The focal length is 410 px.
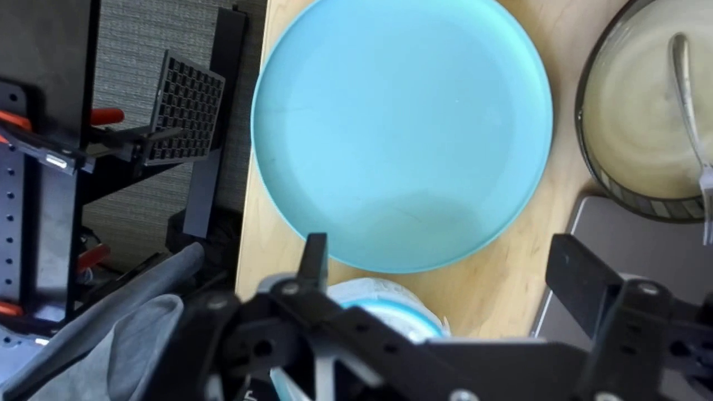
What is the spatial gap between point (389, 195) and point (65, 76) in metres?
0.339

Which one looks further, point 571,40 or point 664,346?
point 571,40

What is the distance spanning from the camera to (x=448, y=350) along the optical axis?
0.301 feet

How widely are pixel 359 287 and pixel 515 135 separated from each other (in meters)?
0.198

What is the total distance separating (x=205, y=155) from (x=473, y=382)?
99.2cm

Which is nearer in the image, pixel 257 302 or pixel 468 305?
pixel 257 302

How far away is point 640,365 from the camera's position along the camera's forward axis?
0.259 feet

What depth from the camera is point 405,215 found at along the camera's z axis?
1.317ft

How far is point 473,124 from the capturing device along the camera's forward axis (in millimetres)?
375

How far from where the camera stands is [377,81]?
36.7 cm

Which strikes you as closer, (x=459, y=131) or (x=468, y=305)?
(x=459, y=131)

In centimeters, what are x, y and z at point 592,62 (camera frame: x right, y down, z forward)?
(18.5, -11.1, 32.5)

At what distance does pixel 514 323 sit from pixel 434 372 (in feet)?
1.305

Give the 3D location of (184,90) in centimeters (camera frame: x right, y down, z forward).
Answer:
(-33.1, -21.1, 77.1)

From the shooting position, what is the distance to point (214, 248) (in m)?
1.125

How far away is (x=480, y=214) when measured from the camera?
1.302 feet

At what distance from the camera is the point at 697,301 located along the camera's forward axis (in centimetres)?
40.7

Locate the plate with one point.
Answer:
(401, 122)
